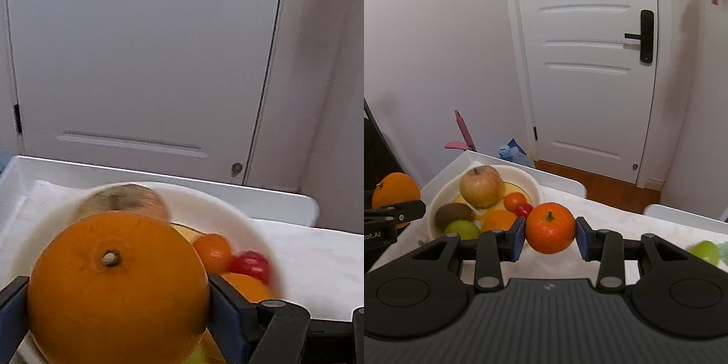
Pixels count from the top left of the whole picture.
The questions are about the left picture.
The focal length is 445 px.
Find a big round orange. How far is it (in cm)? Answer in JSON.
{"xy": [118, 304], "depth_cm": 11.9}
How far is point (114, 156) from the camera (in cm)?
146.4
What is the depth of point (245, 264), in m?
0.295
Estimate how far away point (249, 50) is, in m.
1.134
